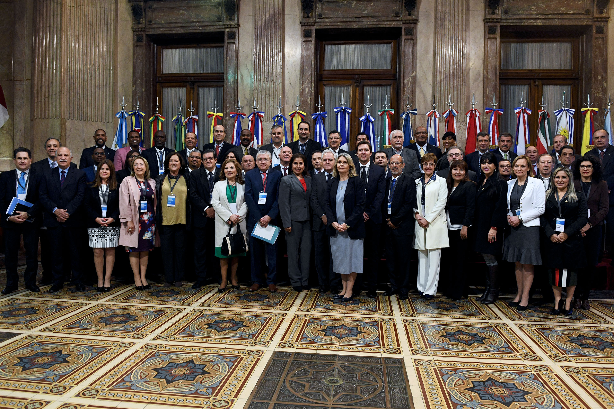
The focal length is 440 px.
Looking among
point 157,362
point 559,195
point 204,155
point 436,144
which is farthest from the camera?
point 436,144

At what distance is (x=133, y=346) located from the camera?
3.75 metres

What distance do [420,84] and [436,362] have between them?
6958mm

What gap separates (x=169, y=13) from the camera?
32.3ft

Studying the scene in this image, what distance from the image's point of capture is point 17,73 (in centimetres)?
941

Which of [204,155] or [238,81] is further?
[238,81]

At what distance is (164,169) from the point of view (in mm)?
7137

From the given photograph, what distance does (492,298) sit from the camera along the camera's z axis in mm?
5316

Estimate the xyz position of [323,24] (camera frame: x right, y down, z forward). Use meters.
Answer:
(0.36, -3.88, 9.42)

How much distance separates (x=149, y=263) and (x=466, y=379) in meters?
4.88

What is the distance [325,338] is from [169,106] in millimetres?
8051

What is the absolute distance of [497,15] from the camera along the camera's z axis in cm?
900

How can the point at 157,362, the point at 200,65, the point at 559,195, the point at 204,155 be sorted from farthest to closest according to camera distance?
the point at 200,65 > the point at 204,155 > the point at 559,195 > the point at 157,362

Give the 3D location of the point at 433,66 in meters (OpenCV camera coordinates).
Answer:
(2.65, -2.88, 9.11)

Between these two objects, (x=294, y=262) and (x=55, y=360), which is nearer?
(x=55, y=360)

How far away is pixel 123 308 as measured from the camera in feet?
16.1

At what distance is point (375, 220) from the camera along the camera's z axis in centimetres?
541

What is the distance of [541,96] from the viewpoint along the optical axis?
9523 mm

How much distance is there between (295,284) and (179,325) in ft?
6.00

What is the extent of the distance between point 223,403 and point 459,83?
8.11 m

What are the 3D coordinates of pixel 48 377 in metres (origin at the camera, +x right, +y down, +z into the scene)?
(-1.87, 1.25, 3.15)

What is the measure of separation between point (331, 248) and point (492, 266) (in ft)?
6.49

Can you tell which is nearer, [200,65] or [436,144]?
[436,144]
